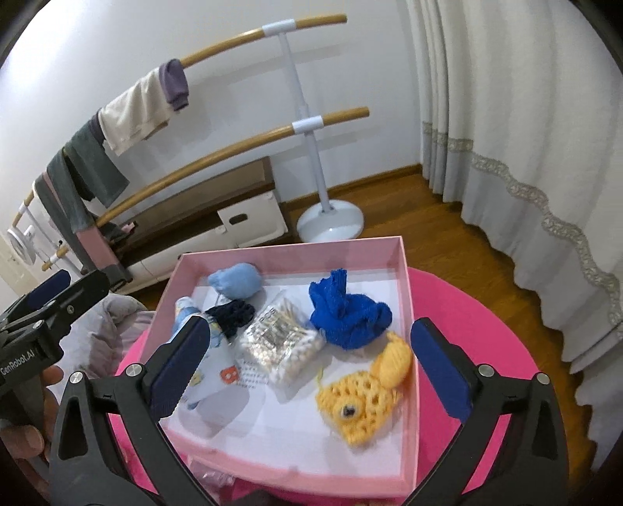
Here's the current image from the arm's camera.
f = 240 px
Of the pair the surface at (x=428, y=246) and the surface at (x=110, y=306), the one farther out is the surface at (x=428, y=246).
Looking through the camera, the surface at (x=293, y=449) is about 6 inches away.
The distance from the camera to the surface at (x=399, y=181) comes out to 62 inches.
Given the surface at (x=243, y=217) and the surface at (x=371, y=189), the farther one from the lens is the surface at (x=371, y=189).
